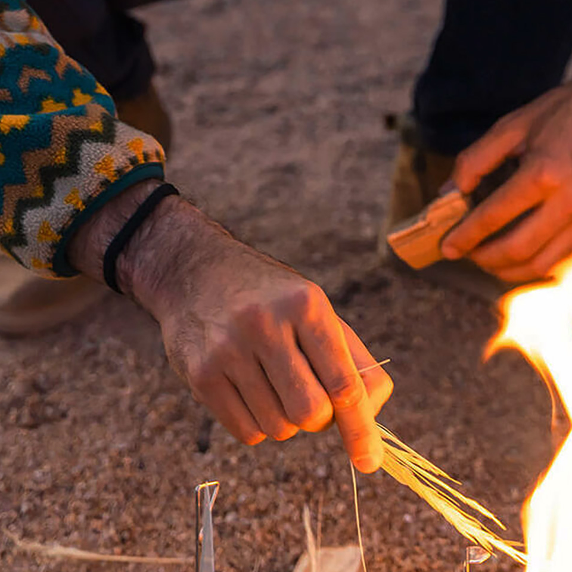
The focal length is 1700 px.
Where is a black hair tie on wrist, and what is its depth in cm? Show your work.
Location: (130, 231)
Edge pixels: (103, 277), (164, 183)
Span in the image = √((164 - 103)² + (277 - 183)²) = 112 px
Physical span ≈ 6.1 cm
Distance from the camera = focal length · physical span / span in the image = 1700 · 6.1 / 112 = 92.6 cm
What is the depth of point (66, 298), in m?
1.40
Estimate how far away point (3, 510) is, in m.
1.19
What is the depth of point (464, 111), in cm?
137.7
